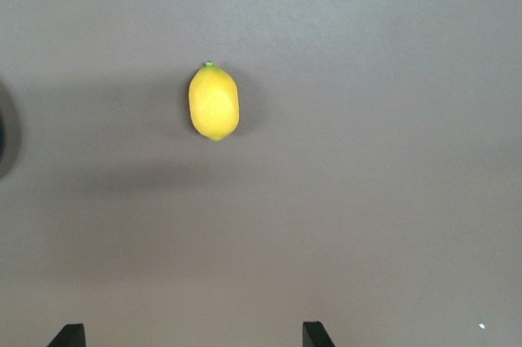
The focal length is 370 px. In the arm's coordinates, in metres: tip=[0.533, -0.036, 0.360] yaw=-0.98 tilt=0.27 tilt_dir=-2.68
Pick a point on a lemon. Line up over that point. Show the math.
Lemon: at (213, 92)
Spot straight below the gripper: (217, 139)
Error right in the picture ≈ -0.002 m
Error up in the picture ≈ 0.067 m
Picture right, in the arm's axes = (cos(yaw), sin(yaw)) = (cos(-0.98), sin(-0.98)) = (0.557, -0.830)
Picture up, in the arm's axes = (-sin(yaw), cos(yaw)) = (0.830, 0.557)
Move = error right × picture right + error up × picture up = -0.002 × (0.557, -0.830) + 0.067 × (0.830, 0.557) = (0.054, 0.039) m
New position = tip + move = (0.533, -0.036) + (0.054, 0.039) = (0.587, 0.003) m
Distance to move = √(0.054² + 0.039²) = 0.067 m
Already lined up (within 0.02 m)? 0.067 ≥ 0.02, so no
